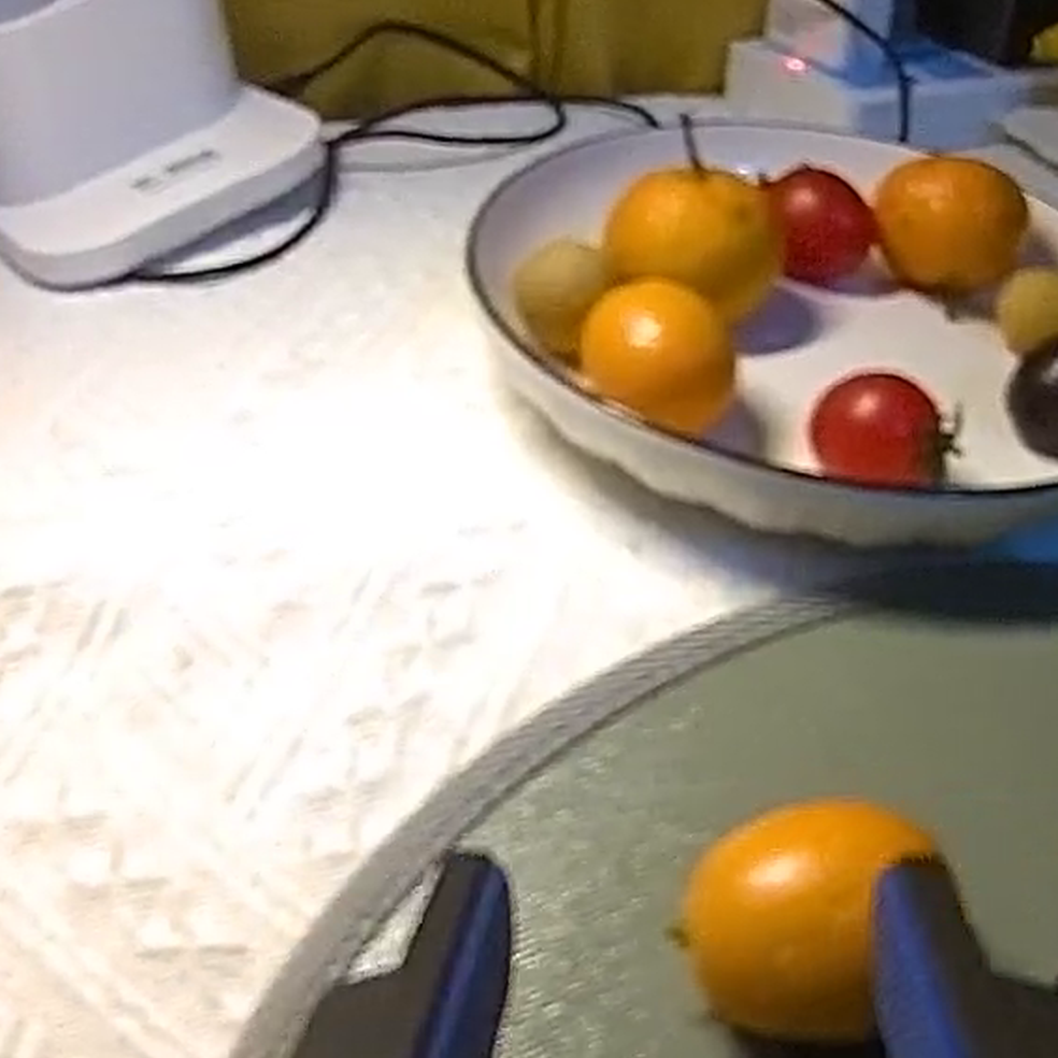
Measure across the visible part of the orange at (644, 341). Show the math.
Real size: about 3.4 cm
Opposite edges: (589, 314), (736, 388)
Size in pixels = sqrt((736 - 589)^2 + (388 - 314)^2) = 165 px
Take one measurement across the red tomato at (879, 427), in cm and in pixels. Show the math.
Real size: about 2.8 cm
Opposite edges: (812, 421), (951, 435)
Size in pixels = sqrt((951 - 812)^2 + (435 - 421)^2) = 140 px
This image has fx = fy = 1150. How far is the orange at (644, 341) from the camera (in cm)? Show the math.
Depth = focal length * real size / size in pixels = 1150 * 3.4 / 165 = 23.7 cm
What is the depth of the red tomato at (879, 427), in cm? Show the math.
Depth = focal length * real size / size in pixels = 1150 * 2.8 / 140 = 23.0 cm
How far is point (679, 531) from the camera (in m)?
0.230
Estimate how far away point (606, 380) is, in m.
0.227
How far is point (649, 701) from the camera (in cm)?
19.4
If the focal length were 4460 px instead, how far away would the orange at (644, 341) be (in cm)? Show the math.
Depth = focal length * real size / size in pixels = 4460 * 3.4 / 165 = 91.9 cm
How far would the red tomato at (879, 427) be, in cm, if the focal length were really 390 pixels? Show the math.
Depth = focal length * real size / size in pixels = 390 * 2.8 / 140 = 7.8 cm
